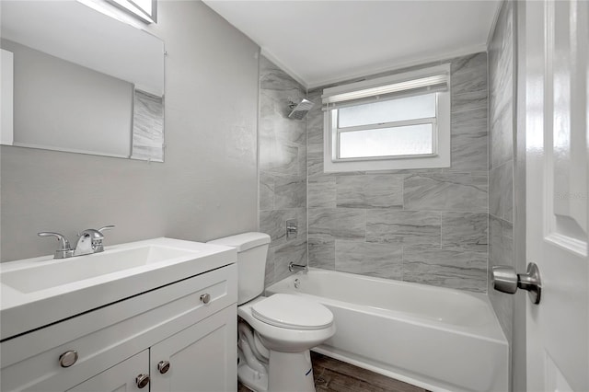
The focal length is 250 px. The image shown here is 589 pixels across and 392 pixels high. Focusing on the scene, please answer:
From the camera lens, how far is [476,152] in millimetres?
2086

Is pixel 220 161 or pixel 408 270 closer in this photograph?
pixel 220 161

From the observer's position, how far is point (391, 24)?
1.83 meters

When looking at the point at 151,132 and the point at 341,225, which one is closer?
the point at 151,132

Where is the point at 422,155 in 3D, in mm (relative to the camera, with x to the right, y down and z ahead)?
(1152, -359, 2275)

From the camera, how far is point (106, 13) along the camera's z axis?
1.19 m

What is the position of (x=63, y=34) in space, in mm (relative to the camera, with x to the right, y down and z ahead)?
(-969, -676, 1062)

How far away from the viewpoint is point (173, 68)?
1.48m

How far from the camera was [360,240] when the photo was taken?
2.55m

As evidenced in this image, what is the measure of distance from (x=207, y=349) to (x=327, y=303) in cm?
102

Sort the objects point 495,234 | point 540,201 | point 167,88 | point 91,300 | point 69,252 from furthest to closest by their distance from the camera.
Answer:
point 495,234 > point 167,88 > point 69,252 > point 91,300 > point 540,201

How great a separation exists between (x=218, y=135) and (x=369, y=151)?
61.0 inches

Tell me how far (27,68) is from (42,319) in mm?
944

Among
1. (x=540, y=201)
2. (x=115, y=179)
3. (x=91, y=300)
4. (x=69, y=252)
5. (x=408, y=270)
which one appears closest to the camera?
(x=540, y=201)

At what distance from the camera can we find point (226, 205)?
72.3 inches

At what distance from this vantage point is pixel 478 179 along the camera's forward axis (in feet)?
6.84

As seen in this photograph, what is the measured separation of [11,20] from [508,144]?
2319 millimetres

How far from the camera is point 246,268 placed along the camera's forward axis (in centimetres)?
165

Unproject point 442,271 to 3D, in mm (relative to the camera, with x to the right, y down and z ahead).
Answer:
(1287, 661, 2209)

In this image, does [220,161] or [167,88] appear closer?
[167,88]

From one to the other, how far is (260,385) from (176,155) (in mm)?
1490

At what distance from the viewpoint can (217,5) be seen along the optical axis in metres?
1.68

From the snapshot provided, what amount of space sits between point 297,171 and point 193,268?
180 cm
